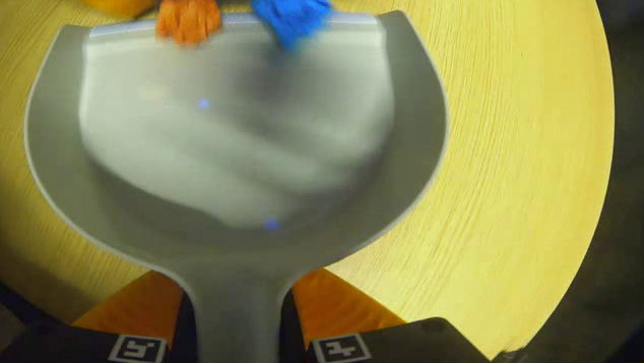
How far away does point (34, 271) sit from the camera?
161mm

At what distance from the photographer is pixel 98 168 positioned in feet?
0.46

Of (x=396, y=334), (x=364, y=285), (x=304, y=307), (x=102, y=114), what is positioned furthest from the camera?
(x=364, y=285)

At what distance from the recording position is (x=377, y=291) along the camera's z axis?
21.3cm

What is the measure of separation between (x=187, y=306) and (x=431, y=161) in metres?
0.12

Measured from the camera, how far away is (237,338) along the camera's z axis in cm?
9.2

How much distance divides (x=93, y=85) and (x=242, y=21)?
9.7 cm

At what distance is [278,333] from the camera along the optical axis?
0.10m

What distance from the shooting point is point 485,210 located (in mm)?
228

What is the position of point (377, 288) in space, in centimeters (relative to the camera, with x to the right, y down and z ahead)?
(4.1, 8.4, 21.2)

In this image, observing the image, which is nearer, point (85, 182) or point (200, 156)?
point (85, 182)

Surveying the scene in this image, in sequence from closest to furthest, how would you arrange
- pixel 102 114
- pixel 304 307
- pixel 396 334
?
1. pixel 396 334
2. pixel 304 307
3. pixel 102 114

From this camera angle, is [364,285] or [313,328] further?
[364,285]

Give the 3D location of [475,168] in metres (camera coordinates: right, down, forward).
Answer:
(0.116, -0.005, 0.225)

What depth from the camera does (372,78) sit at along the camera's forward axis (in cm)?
17.5

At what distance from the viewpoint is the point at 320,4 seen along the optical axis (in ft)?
0.51

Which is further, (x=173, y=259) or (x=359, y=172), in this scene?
(x=359, y=172)

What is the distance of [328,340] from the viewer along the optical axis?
0.280 feet

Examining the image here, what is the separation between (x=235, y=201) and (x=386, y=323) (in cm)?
10.0

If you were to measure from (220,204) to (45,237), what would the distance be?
0.464 feet

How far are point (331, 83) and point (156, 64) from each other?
0.327ft

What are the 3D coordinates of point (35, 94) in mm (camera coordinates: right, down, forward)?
(-131, -40, 101)

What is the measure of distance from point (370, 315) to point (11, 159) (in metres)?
0.25
